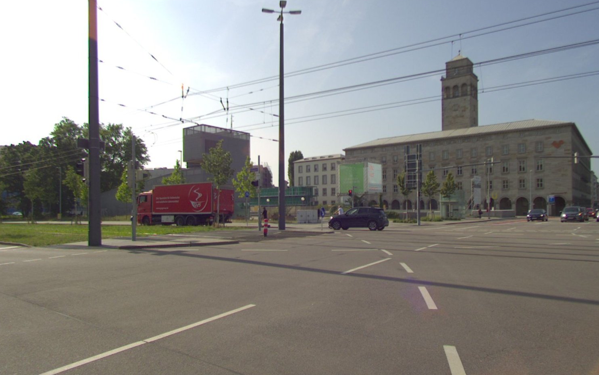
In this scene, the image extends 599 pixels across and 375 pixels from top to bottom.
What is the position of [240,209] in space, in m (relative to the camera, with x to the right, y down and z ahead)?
(-4.93, 1.79, 33.28)

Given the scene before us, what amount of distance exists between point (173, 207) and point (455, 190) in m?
38.4

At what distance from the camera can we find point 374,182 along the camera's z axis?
60796mm

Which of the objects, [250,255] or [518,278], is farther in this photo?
[250,255]

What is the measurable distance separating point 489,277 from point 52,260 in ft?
38.7

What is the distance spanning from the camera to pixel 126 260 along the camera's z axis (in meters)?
11.3

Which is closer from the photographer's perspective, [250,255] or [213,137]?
[250,255]

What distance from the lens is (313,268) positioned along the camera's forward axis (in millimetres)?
9390

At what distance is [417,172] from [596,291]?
1336 inches

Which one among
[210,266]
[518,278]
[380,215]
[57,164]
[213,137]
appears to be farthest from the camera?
[57,164]

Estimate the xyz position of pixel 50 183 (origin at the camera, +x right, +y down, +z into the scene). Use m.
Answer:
(-46.42, -0.70, 74.25)

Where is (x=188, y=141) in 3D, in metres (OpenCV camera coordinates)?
(-16.34, -6.63, 59.16)

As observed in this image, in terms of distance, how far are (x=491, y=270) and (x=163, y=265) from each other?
7916 millimetres

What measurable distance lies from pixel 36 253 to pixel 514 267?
602 inches

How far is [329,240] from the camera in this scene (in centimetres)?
1729

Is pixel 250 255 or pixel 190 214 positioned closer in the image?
pixel 250 255

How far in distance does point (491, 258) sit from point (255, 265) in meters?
6.31

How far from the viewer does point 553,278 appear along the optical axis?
25.6ft

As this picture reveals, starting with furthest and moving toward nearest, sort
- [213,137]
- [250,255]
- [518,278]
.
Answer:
[213,137] > [250,255] > [518,278]

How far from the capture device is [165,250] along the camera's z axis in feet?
45.0

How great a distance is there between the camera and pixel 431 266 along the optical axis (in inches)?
368

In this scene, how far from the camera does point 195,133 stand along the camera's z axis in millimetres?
58098

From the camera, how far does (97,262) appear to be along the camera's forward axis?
11.2 metres
